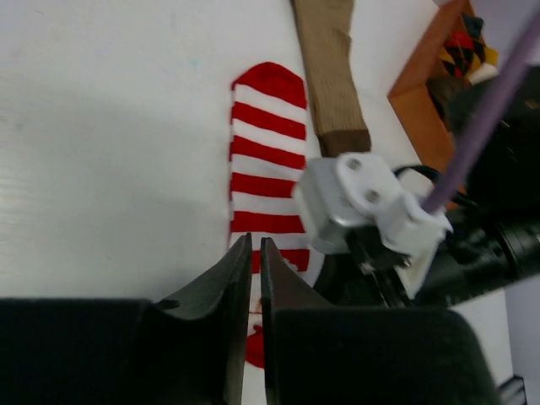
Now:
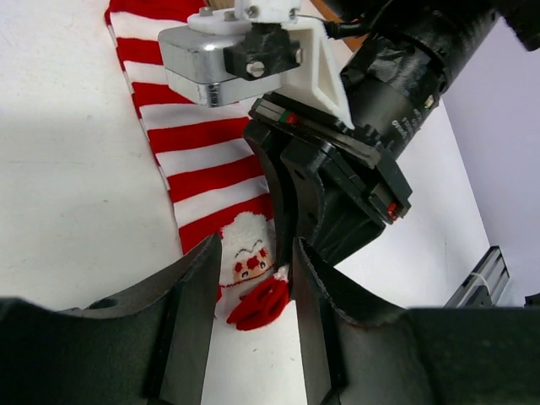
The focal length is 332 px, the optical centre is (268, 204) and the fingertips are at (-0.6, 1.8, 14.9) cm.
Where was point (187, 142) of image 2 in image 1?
[259, 190]
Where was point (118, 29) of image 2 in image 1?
[238, 96]
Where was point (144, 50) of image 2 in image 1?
[251, 114]
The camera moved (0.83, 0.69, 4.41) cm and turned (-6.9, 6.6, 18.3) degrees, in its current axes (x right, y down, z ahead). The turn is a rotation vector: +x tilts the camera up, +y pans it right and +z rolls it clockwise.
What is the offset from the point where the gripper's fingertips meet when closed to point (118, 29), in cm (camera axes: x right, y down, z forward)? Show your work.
Same point in image 1: (238, 96)
Lens distortion: small
Corrected for the turn = (238, 96) rotated by (6.9, -6.6, -18.3) degrees = (155, 70)
Parallax in y = 70 - 29 = 41 px
Pixels from centre = 70 - 204 = -134 px
Depth = (focal length * move down - pixels from centre * move ahead) / parallax = (332 * 0.69 - (-134) * 4.41) / 41 = (229.08 - (-590.94)) / 41 = 820.02 / 41 = 20.0 cm
Right of the camera ~ -9.2 cm
Down from the camera ~ -10.7 cm
Offset = (right, down, depth) - fingertips = (-9.2, -10.7, 20.0) - (-0.6, 1.8, 14.9) = (-8.6, -12.5, 5.1) cm
Between the fingers? no
